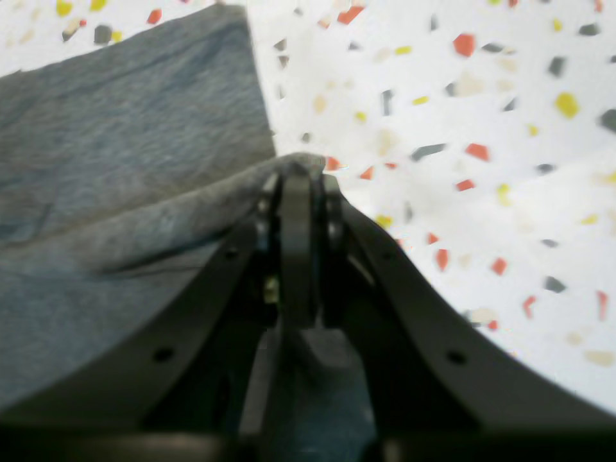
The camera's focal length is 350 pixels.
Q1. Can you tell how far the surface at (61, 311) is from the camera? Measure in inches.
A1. 7

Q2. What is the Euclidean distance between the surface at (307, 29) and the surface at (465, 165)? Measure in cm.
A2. 12

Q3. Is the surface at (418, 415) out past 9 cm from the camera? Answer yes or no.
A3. No

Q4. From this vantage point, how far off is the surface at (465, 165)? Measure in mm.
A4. 182

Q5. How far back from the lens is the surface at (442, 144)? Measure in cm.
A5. 18

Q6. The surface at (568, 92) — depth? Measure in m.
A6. 0.18

